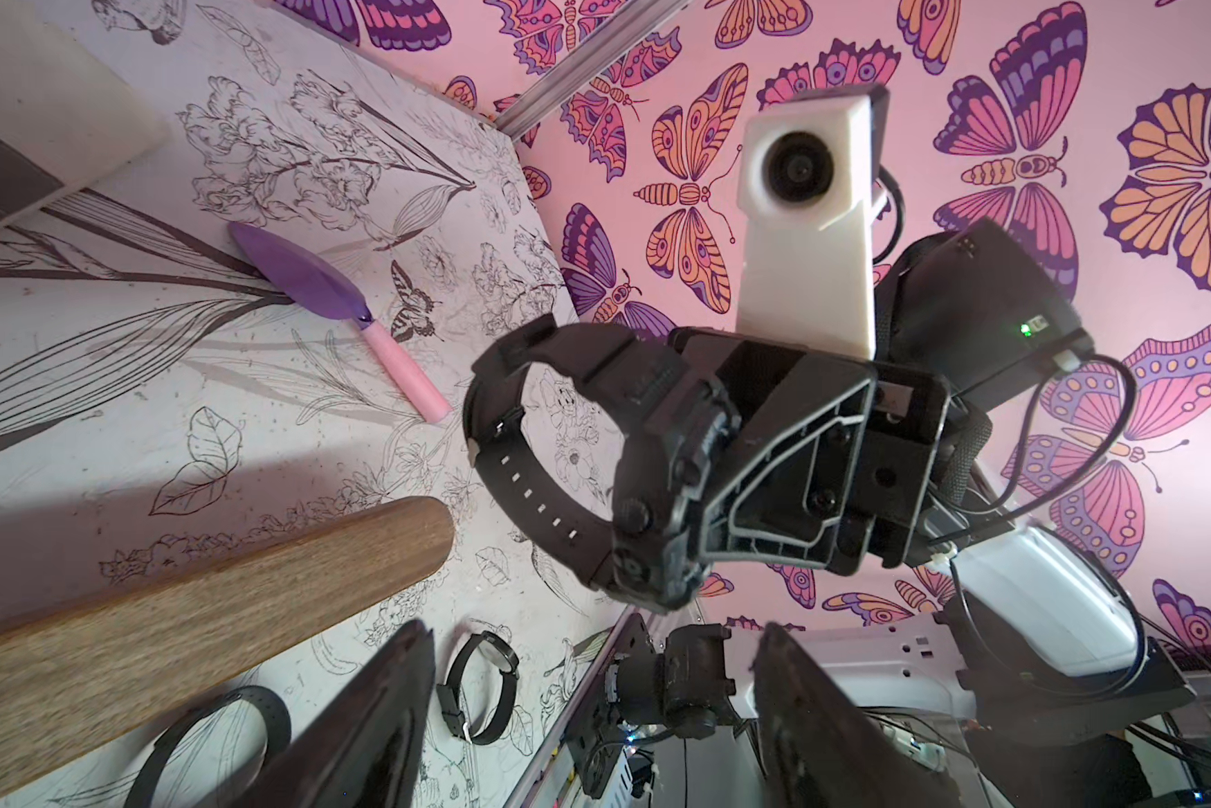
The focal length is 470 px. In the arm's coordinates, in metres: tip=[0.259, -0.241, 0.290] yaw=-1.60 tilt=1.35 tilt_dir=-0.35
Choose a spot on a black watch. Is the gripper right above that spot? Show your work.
Black watch: pixel (661, 480)
Where the gripper would land: (110, 743)
Error right in the image ≈ -0.006 m (measured parallel to the ground, though from here the point appears right of the landing spot)
Error up in the image ≈ 0.027 m
Image right, in the arm's axes = (cos(yaw), sin(yaw)) = (cos(-1.60), sin(-1.60)) = (-0.029, -1.000)
Image up, in the arm's axes = (-sin(yaw), cos(yaw)) = (1.000, -0.029)
Move = error right · image right + error up · image up = -0.006 · (-0.029, -1.000) + 0.027 · (1.000, -0.029) = (0.027, 0.005) m
New position = tip + move = (0.259, -0.241) + (0.027, 0.005) = (0.286, -0.236) m
Length of the move = √(0.027² + 0.005²) = 0.027 m
Lined up (within 0.02 m)? 0.027 ≥ 0.02, so no
